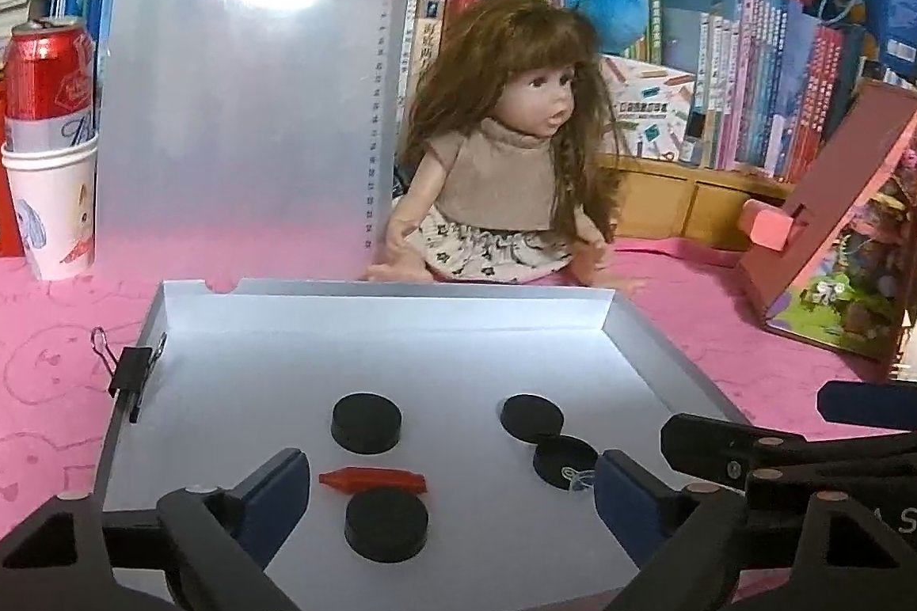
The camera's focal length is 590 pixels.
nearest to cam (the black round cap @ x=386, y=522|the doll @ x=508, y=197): The black round cap
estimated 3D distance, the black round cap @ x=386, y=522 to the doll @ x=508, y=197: 295 mm
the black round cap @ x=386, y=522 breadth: 32 mm
